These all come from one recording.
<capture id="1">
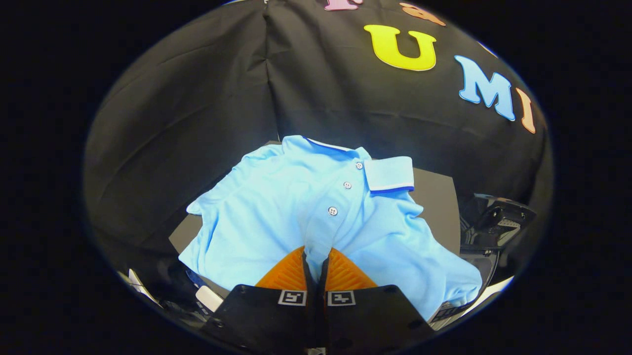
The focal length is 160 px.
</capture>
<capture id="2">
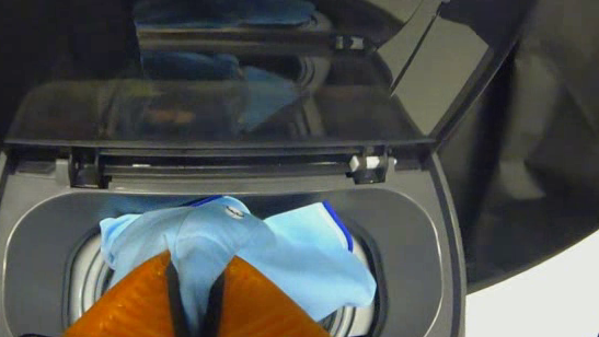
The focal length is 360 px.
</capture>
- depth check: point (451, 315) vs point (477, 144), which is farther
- Point (477, 144)
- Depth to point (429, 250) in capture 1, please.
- 0.132 m
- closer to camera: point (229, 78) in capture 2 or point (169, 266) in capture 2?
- Point (169, 266) in capture 2
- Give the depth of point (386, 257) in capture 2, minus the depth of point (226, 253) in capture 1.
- 0.162 m
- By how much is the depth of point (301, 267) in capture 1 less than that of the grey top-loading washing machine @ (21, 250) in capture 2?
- 0.087 m
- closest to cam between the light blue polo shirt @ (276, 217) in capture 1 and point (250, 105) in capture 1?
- The light blue polo shirt @ (276, 217) in capture 1
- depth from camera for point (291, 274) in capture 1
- 0.095 m
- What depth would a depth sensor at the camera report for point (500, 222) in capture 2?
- 0.838 m
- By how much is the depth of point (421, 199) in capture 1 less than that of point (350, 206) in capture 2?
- 0.095 m
